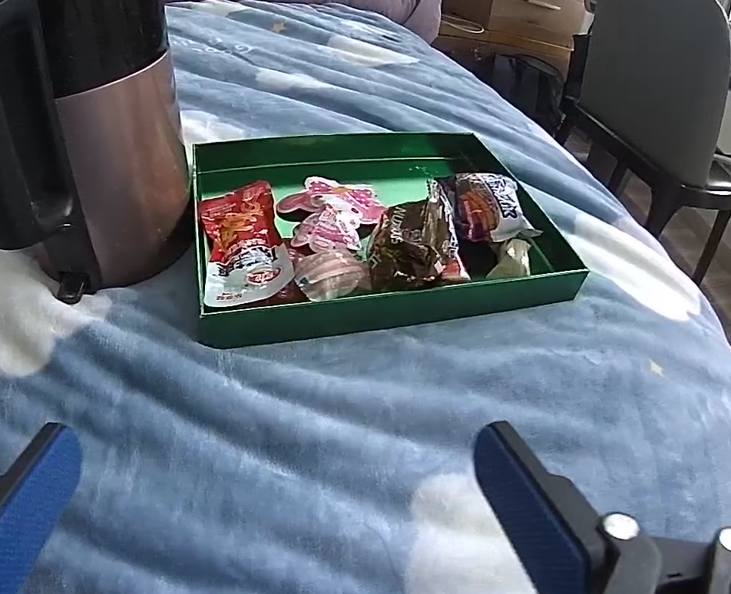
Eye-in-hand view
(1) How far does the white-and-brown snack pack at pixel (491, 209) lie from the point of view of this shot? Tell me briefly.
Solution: Estimated at 37.6 cm.
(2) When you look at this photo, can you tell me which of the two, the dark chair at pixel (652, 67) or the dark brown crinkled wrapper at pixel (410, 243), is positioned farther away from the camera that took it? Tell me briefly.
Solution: That would be the dark chair.
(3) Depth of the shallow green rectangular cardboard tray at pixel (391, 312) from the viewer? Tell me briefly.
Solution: It's about 31.3 cm away.
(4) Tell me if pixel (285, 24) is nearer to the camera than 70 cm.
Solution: No
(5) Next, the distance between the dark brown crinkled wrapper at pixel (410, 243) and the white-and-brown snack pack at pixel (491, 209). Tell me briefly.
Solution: I'd say 10.4 cm.
